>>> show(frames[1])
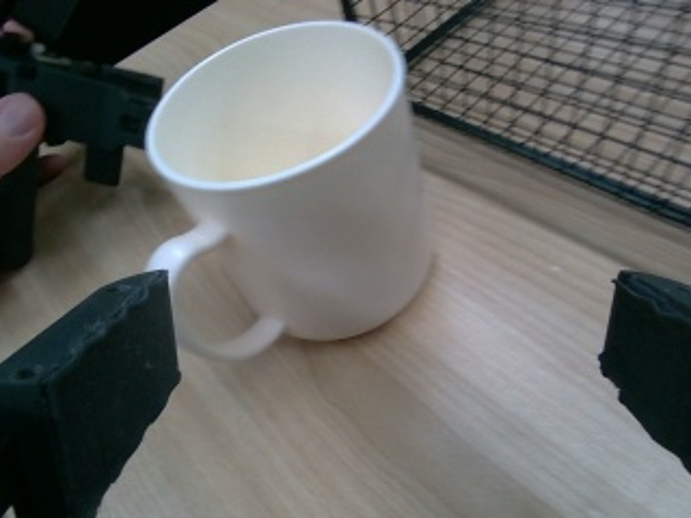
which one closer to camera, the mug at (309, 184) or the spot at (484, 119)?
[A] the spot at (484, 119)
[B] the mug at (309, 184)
B
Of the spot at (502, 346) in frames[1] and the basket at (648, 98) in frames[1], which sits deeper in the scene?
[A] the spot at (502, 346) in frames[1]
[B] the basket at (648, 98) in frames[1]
B
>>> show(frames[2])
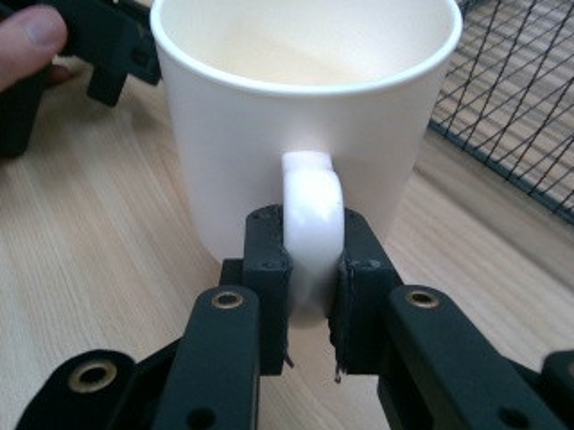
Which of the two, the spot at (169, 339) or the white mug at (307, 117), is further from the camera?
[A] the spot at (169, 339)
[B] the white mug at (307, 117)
A
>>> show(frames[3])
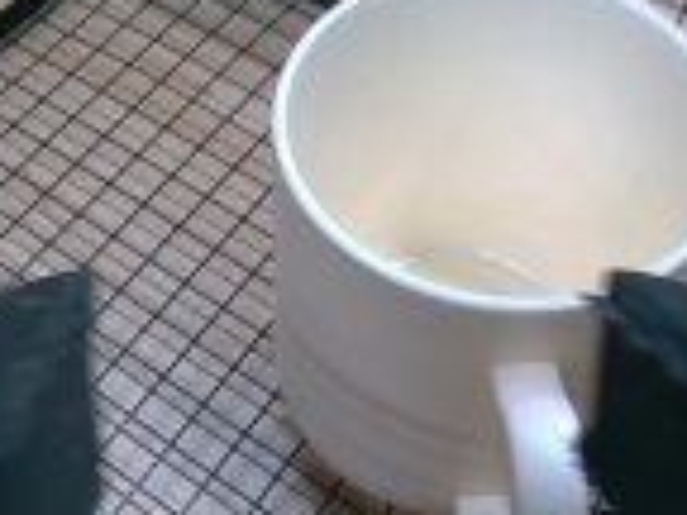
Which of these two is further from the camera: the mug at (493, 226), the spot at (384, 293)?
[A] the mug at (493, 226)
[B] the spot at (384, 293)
A
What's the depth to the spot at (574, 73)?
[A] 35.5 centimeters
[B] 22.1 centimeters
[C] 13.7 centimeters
B
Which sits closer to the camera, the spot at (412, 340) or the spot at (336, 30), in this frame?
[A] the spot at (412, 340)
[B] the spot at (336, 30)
A
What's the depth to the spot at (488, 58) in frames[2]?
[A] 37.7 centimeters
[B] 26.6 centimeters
B
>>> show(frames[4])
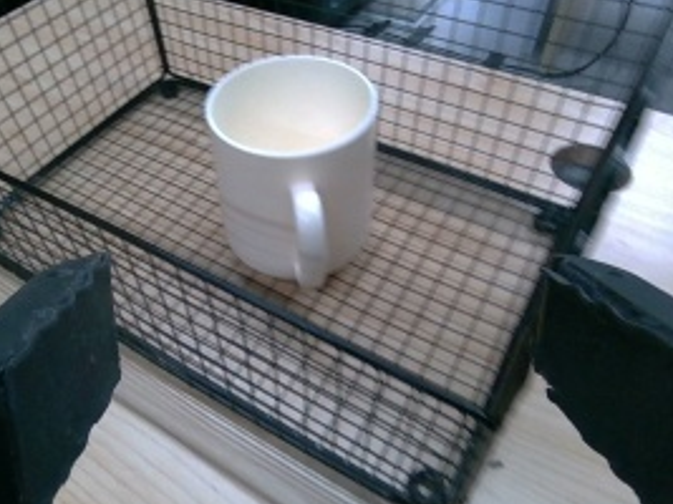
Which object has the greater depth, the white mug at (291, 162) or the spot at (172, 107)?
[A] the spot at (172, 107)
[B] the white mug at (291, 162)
A
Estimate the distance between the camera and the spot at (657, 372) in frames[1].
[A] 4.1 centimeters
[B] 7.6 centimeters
B
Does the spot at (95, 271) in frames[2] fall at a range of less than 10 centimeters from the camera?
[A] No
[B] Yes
A
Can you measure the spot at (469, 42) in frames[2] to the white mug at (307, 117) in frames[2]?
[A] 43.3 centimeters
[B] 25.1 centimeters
B
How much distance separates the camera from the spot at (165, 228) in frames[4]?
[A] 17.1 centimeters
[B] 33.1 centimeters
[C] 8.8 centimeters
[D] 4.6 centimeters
B
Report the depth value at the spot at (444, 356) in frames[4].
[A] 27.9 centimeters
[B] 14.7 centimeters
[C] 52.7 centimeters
A
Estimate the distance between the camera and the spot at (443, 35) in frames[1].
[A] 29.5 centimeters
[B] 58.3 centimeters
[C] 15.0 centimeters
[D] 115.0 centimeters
A
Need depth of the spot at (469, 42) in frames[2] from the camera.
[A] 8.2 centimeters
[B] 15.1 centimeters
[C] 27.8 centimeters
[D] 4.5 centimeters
C
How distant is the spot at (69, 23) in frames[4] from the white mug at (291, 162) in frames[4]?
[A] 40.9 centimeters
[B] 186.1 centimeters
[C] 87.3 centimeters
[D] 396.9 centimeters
A
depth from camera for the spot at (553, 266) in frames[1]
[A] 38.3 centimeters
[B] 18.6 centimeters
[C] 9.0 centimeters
B
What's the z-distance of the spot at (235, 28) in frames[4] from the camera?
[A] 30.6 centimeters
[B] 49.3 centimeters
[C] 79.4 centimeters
B
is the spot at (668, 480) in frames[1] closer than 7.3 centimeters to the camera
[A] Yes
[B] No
B
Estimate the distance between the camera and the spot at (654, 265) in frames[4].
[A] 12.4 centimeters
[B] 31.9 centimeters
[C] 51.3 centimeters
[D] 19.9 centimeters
B
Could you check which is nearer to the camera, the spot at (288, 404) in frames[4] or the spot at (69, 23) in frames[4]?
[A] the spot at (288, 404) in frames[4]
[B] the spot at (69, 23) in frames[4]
A
